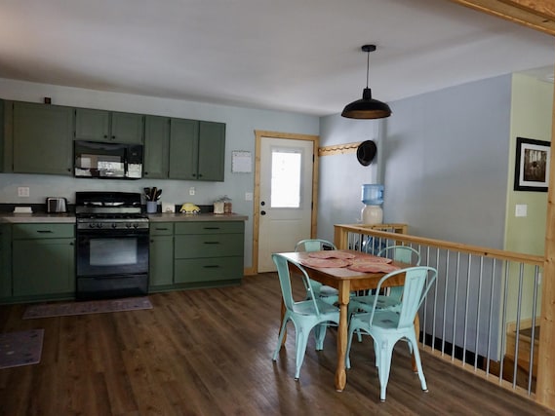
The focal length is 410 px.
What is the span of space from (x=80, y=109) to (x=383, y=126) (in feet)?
11.9

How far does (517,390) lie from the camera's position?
8.86ft

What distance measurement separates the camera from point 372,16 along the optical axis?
103 inches

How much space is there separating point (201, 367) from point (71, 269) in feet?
7.25

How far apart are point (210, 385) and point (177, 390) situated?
0.21 m

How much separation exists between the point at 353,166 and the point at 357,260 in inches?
104

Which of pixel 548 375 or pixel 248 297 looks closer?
pixel 548 375

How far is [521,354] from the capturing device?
3.79m

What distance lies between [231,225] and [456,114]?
2878mm

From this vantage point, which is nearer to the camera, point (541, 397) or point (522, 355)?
point (541, 397)

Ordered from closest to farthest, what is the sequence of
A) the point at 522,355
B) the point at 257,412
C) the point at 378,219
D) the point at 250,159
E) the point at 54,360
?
the point at 257,412 < the point at 54,360 < the point at 522,355 < the point at 378,219 < the point at 250,159

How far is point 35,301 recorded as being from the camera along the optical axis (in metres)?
4.26

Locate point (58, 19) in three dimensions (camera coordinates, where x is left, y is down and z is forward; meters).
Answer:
(1.53, -1.32, 2.85)

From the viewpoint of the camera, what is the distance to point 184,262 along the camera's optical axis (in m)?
4.90

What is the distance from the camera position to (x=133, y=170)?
493 centimetres

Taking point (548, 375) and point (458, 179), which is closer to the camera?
point (548, 375)

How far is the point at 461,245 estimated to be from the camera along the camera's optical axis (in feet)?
9.97

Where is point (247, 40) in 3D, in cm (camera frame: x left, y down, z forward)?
(23, -129, 312)

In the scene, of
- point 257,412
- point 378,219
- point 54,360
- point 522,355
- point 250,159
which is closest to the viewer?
point 257,412

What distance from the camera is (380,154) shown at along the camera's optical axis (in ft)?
16.9

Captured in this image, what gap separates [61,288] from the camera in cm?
431

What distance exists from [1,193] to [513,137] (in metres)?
5.36

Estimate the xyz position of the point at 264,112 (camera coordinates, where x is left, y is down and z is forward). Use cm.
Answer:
(19, -140, 595)
